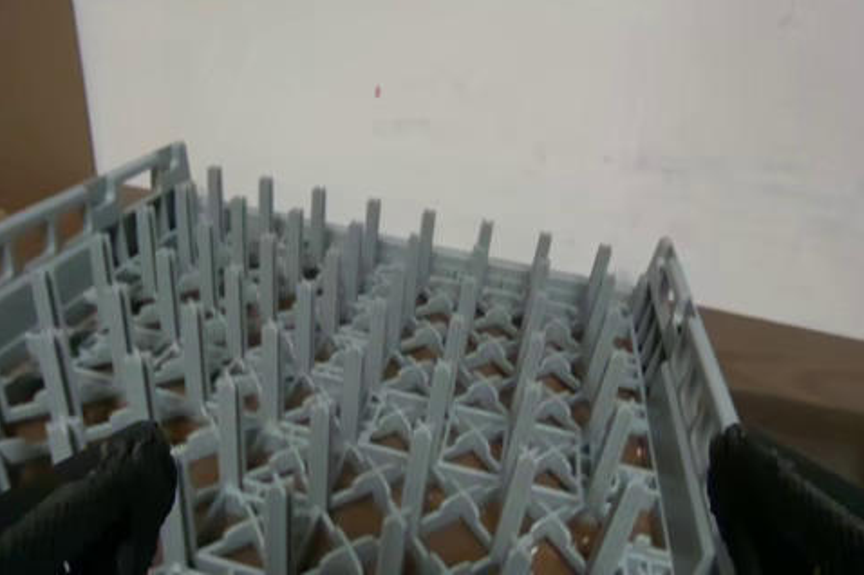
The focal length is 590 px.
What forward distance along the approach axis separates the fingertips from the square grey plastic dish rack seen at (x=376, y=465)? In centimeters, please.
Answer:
20.6
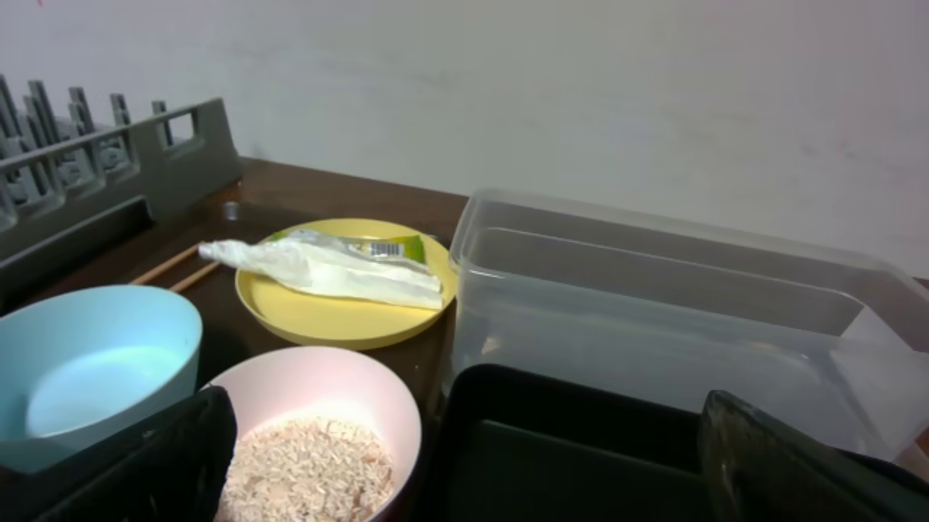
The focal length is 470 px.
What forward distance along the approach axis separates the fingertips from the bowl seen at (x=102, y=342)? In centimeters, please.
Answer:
18.2
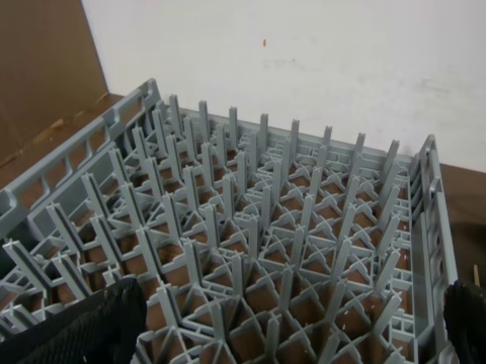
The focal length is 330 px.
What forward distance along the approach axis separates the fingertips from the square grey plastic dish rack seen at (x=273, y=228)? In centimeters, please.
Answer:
30.9
